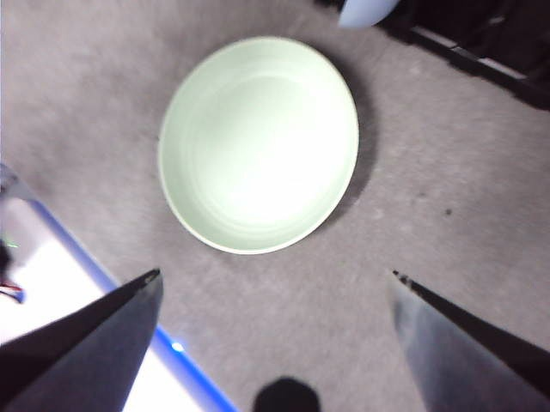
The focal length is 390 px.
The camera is 0.337 m above the table.
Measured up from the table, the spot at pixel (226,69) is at 0.019 m.
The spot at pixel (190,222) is 0.022 m above the table.
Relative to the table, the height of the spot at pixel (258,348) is 0.000 m.
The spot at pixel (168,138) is 0.025 m above the table.
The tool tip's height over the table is 0.210 m.
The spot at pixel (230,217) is 0.000 m above the table.
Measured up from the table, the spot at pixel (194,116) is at 0.017 m.
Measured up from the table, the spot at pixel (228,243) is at 0.018 m.
